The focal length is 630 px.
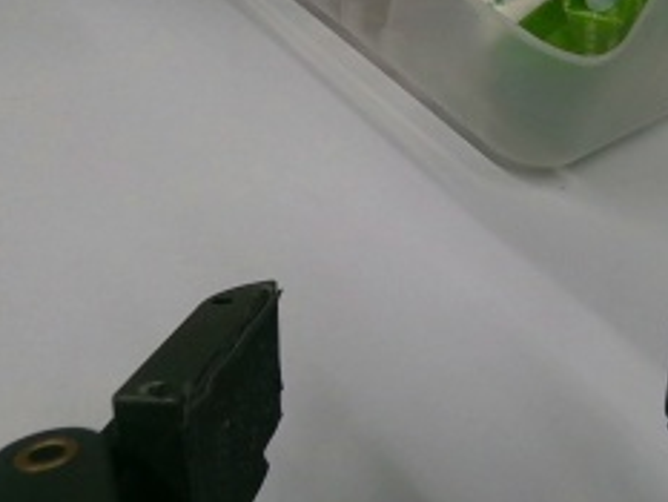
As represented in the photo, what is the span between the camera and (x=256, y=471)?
8.6 cm

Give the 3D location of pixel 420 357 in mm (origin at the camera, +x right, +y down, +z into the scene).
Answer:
(23, 28, 164)

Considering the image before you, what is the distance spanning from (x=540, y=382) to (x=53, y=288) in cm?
13.0

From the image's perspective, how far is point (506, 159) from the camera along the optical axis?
22.6cm

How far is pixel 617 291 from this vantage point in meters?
0.18

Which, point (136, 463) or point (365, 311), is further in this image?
point (365, 311)

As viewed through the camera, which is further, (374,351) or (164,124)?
(164,124)

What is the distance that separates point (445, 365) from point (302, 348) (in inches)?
1.49

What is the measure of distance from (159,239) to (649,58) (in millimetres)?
163

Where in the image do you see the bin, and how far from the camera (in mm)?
(526,73), 192 mm

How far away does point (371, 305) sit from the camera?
175 mm

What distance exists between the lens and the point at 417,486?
0.14 m

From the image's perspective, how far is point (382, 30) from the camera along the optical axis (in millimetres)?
241

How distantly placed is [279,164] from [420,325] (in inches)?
3.00

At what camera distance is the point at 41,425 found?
0.14 m

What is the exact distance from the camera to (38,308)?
166mm

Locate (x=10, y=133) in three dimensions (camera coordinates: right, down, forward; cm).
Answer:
(-10.0, -3.7, 21.1)

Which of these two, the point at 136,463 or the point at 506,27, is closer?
the point at 136,463
